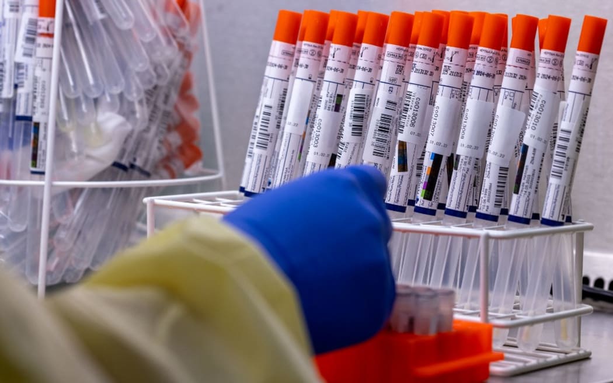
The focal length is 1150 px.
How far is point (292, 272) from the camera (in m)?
0.498
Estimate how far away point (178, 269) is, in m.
0.440
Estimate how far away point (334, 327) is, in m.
0.516
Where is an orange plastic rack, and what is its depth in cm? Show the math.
Location: (415, 357)
Edges: (319, 366), (501, 354)
Size in pixels = √((501 - 319)² + (366 - 354)²) = 182 px
Actual size ≈ 9.5 cm
Distance = focal length × actual size / size in pixels = 1150 × 9.5 / 182 = 60.0 cm
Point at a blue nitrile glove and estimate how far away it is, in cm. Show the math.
Location: (329, 250)
Edges: (302, 179), (364, 338)
Size in pixels = √((364 - 302)² + (338 - 179)²) = 171 px
Actual size ≈ 7.8 cm
Distance = focal length × actual size / size in pixels = 1150 × 7.8 / 171 = 52.5 cm
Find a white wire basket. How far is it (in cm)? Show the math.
Location: (462, 231)
Edges: (143, 200), (588, 313)
Size in pixels = √((588 - 143)² + (313 - 200)²) = 459 px
Actual size ≈ 26.8 cm
Distance = focal length × actual size / size in pixels = 1150 × 26.8 / 459 = 67.1 cm
